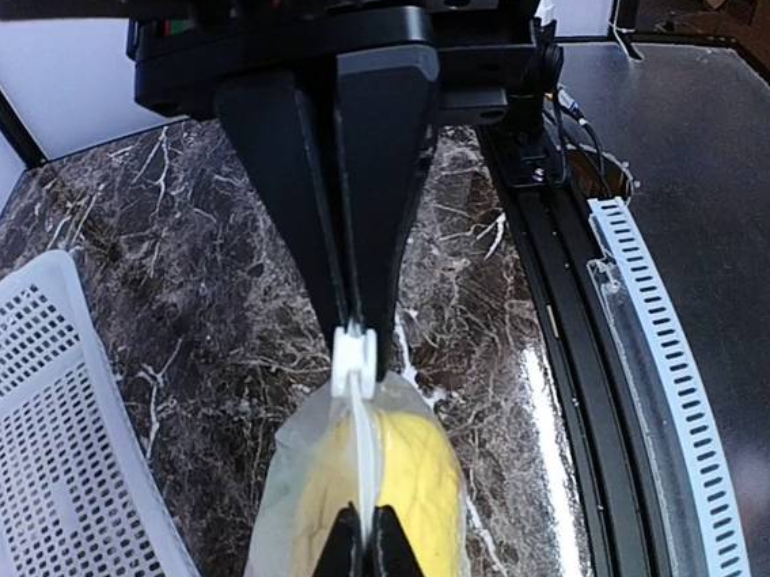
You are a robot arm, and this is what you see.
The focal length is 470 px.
Input: To center the white basket @ (49, 509) on the gripper's axis, what sideways and vertical motion is required? In cm, please.
Output: Left 27.3 cm, down 22.7 cm
Input: Quick one: depth of the white basket @ (49, 509)? In cm, please.
Output: 31.3 cm
